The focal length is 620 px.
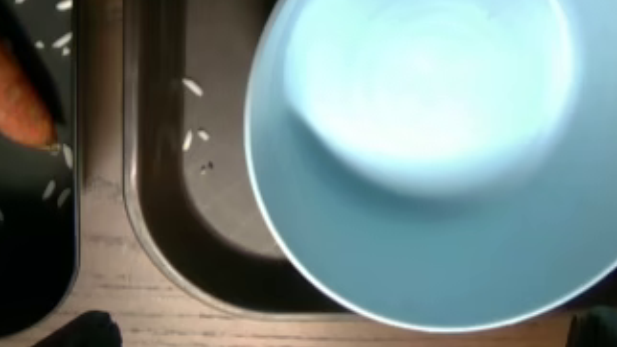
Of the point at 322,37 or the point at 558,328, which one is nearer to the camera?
the point at 322,37

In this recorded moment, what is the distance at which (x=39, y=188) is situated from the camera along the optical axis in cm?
19.2

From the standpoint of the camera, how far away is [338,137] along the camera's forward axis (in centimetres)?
19.5

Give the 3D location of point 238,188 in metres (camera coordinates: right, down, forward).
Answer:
(-0.022, 0.005, 0.199)

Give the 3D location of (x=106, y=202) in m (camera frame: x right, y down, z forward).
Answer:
(-0.063, 0.009, 0.200)

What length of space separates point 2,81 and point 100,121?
31 millimetres

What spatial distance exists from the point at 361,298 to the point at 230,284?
0.175ft

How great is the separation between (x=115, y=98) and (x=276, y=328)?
99mm

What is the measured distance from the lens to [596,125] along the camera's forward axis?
18.6cm

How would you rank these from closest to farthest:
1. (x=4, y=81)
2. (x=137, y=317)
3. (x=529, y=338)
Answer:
(x=4, y=81) → (x=137, y=317) → (x=529, y=338)

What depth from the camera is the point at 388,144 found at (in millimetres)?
198

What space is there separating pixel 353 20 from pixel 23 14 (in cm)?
9.2

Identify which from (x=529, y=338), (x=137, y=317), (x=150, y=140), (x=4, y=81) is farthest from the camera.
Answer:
(x=529, y=338)

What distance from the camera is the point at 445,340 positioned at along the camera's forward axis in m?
0.238

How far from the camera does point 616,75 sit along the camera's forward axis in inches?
6.95

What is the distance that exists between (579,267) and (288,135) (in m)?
0.091

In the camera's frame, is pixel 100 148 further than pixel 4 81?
Yes

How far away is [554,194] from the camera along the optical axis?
0.193 meters

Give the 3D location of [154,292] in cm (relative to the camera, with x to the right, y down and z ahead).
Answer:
(-5.1, 3.9, 21.5)

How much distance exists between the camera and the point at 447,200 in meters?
0.206

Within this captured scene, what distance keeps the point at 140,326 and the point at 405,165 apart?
4.14 inches

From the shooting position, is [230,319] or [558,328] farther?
[558,328]

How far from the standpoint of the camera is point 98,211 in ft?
0.659
